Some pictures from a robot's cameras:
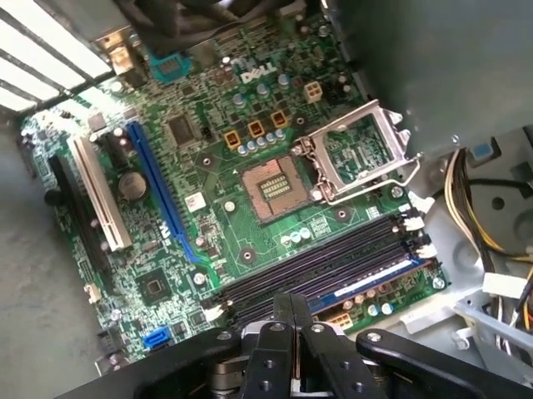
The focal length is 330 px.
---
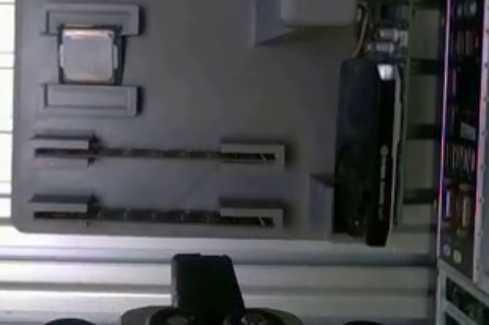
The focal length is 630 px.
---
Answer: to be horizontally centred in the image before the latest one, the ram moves left.
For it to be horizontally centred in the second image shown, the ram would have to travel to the right.
